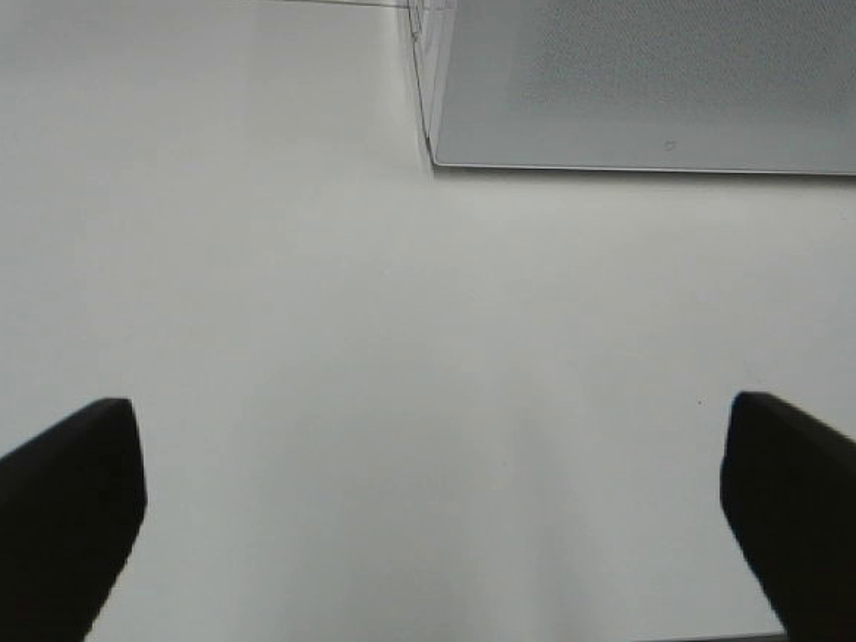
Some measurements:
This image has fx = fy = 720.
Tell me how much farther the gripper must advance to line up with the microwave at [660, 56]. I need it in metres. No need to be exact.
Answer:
0.37 metres
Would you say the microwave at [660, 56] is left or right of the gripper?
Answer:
Right
